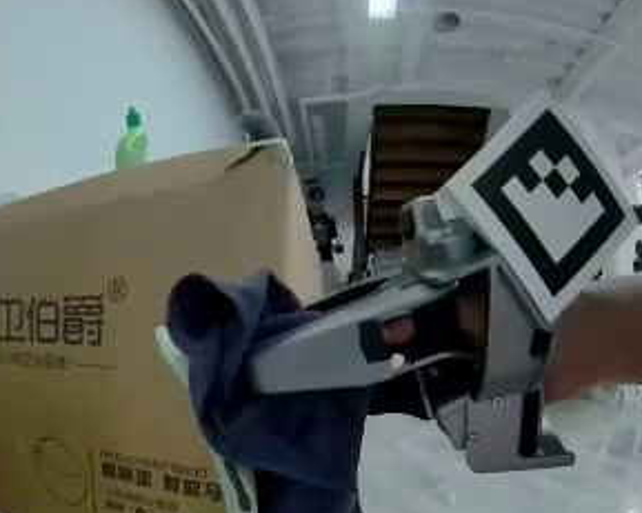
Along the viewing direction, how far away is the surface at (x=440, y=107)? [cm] 375.5 cm
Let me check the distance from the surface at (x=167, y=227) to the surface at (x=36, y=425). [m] 0.391 m
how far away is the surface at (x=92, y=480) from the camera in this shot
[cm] 33.3 cm
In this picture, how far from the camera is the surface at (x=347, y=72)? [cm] 329.7 cm
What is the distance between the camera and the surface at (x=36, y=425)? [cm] 35.0 cm
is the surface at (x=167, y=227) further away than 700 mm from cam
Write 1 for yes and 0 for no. 0
